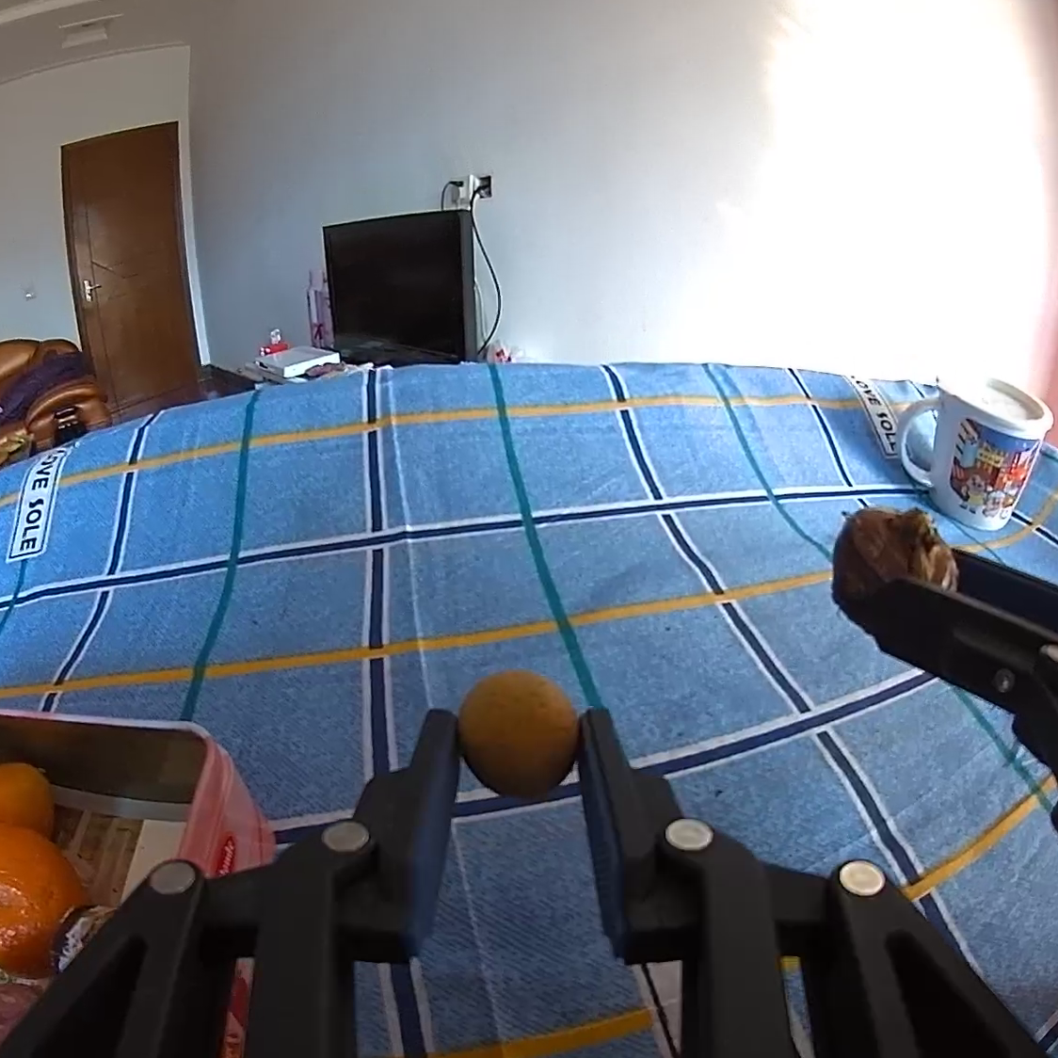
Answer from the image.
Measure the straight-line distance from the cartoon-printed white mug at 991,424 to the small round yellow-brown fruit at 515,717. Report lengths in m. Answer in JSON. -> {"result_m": 0.377}
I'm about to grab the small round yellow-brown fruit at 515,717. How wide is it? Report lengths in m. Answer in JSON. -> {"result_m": 0.023}
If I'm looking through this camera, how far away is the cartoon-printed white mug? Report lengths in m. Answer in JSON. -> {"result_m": 0.274}
